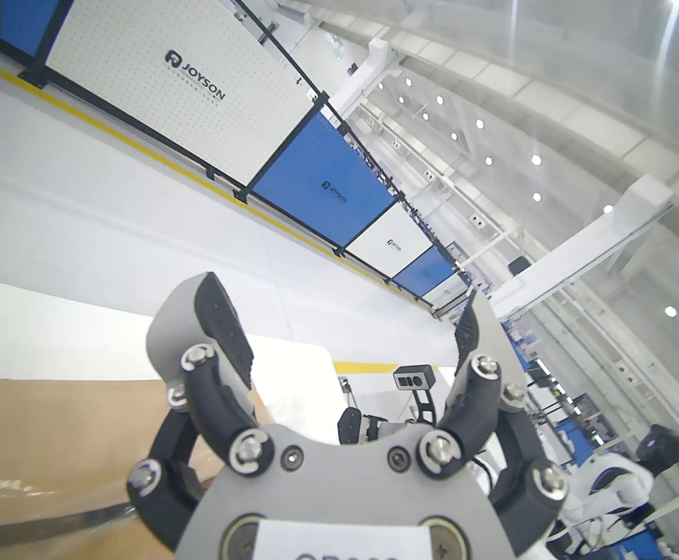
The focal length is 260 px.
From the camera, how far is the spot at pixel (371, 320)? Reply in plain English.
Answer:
The camera is 9.5 ft from the spot at pixel (371, 320).
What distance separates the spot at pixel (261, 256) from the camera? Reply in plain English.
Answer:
Approximately 6.7 ft.
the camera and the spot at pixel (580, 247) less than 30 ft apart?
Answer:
yes
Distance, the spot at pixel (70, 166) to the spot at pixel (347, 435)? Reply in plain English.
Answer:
It comes to 6.0 ft.
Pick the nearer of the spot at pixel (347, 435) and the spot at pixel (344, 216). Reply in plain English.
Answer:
Closer: the spot at pixel (347, 435)
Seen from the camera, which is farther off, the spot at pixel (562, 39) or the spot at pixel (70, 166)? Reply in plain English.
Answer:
The spot at pixel (562, 39), by depth.
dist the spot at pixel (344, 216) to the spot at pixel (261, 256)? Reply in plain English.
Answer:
approx 4.3 ft
